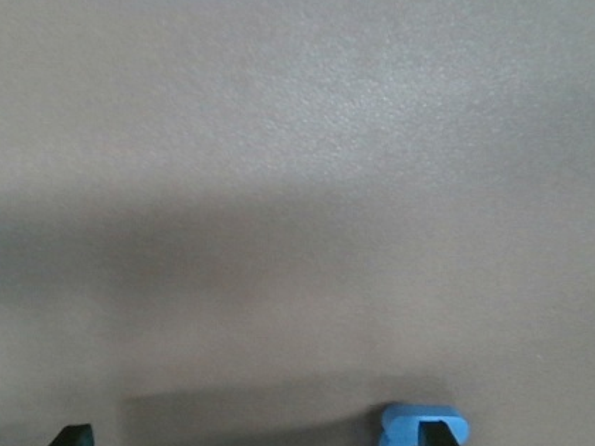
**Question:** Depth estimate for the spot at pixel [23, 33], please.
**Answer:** 14.2 cm

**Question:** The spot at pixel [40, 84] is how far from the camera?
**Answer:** 14.4 cm

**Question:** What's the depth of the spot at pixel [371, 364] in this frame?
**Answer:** 16.3 cm

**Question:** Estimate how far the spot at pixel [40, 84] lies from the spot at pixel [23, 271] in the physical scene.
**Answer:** 5.1 cm

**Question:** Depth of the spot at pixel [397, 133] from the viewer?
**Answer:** 15.6 cm

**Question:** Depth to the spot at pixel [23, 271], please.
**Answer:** 15.0 cm

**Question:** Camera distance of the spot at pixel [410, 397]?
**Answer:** 16.5 cm

